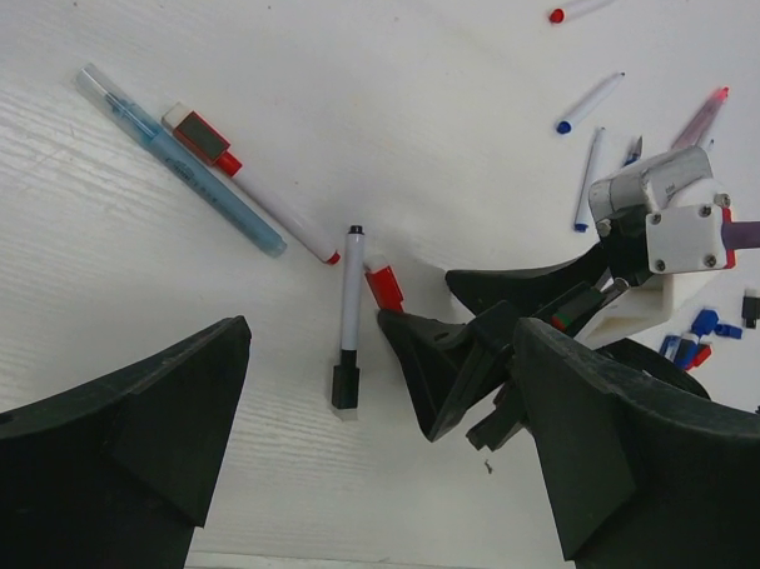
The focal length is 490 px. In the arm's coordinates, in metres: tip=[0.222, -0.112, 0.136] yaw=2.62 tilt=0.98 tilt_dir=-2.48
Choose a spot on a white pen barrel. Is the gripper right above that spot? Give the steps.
White pen barrel: pixel (353, 255)
Where the gripper would land: (268, 304)
Error right in the picture: about 0.046 m
Error up in the picture: about 0.026 m
Picture right, in the arm's axes = (cos(yaw), sin(yaw)) = (cos(2.62), sin(2.62)) = (-0.867, 0.498)
Picture up, in the arm's axes = (-sin(yaw), cos(yaw)) = (-0.498, -0.867)
Move = error right * picture right + error up * picture up = 0.046 * (-0.867, 0.498) + 0.026 * (-0.498, -0.867) = (-0.053, 0.000) m
New position = tip + move = (0.222, -0.112) + (-0.053, 0.000) = (0.169, -0.112) m
Length of the move = sqrt((-0.053)^2 + 0.000^2) = 0.053 m
Lined up (within 0.02 m)? 0.053 >= 0.02, so no
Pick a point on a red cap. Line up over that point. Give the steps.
Red cap: pixel (228, 163)
Where the gripper would land: (268, 304)
Error right in the picture: about -0.023 m
Error up in the picture: about 0.071 m
Picture right, in the arm's axes = (cos(yaw), sin(yaw)) = (cos(2.62), sin(2.62)) = (-0.867, 0.498)
Picture up, in the arm's axes = (-sin(yaw), cos(yaw)) = (-0.498, -0.867)
Move = error right * picture right + error up * picture up = -0.023 * (-0.867, 0.498) + 0.071 * (-0.498, -0.867) = (-0.015, -0.073) m
New position = tip + move = (0.222, -0.112) + (-0.015, -0.073) = (0.207, -0.185) m
Length of the move = sqrt((-0.015)^2 + (-0.073)^2) = 0.075 m
Already lined up (within 0.02 m)? 0.075 >= 0.02, so no
